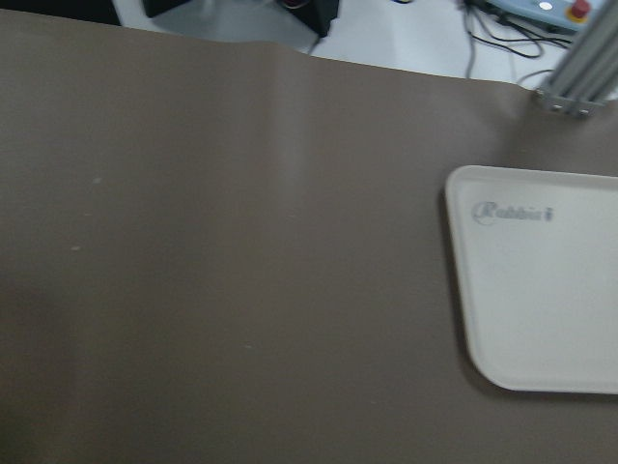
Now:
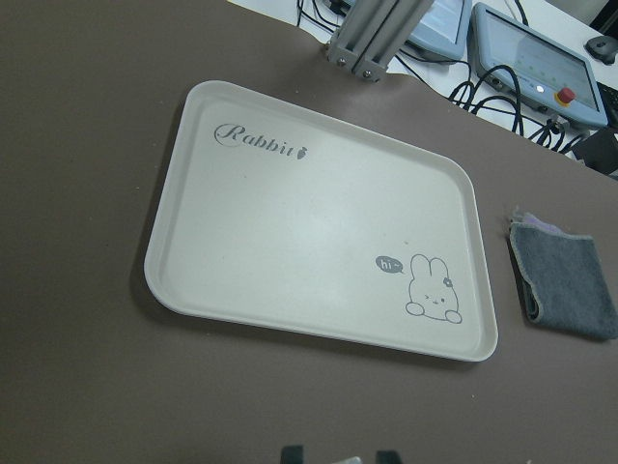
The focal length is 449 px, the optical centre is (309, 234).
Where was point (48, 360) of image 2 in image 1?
[428, 439]
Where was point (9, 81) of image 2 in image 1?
[320, 217]
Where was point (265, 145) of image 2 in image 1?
[515, 215]
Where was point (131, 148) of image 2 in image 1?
[419, 249]
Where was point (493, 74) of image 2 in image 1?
out of view
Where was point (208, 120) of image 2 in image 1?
[465, 205]
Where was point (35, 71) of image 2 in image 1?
[332, 201]
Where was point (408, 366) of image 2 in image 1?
out of view
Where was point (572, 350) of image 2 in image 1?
out of view
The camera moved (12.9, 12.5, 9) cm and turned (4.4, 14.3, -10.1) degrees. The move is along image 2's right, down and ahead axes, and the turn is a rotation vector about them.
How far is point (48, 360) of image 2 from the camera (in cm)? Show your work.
Same point in image 1: (428, 439)
Lens distortion: small
Without the rotation = (428, 439) rotated by (-4.4, -14.3, 10.1) degrees = (275, 485)
Disparity in x = 275 - 48 = 227 px
Pixels from centre = 275 - 309 = -34 px
Depth = (focal length * move right - pixels from centre * move ahead) / disparity = (449 * 12.9 - (-34) * 9) / 227 = (5792.1 - (-306)) / 227 = 6098.1 / 227 = 26.9 cm
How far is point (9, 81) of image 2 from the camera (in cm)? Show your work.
Same point in image 1: (320, 217)
Lens distortion: small
Without the rotation = (320, 217) rotated by (-4.4, -14.3, 10.1) degrees = (207, 244)
Disparity in x = 207 - 9 = 198 px
Pixels from centre = 207 - 309 = -102 px
Depth = (focal length * move right - pixels from centre * move ahead) / disparity = (449 * 12.9 - (-102) * 9) / 198 = (5792.1 - (-918)) / 198 = 6710.1 / 198 = 33.9 cm
